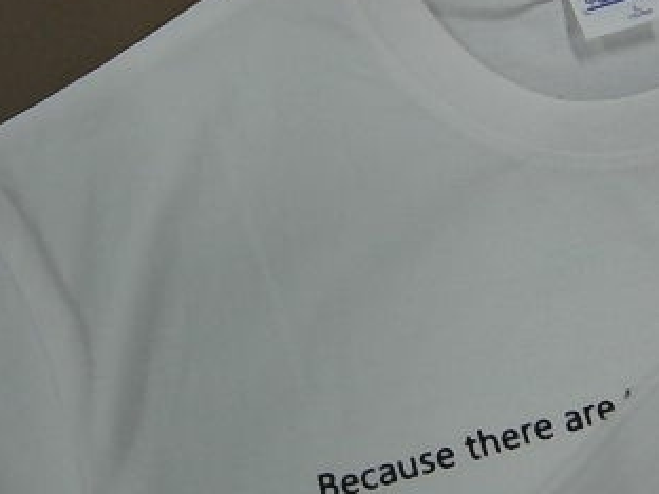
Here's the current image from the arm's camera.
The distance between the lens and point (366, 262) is 33.9 centimetres.
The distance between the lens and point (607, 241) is 33.4 centimetres.
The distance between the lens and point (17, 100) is 36.3 centimetres.
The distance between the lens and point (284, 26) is 35.8 centimetres.
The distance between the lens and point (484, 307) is 33.2 centimetres.
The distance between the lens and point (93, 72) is 36.1 centimetres.
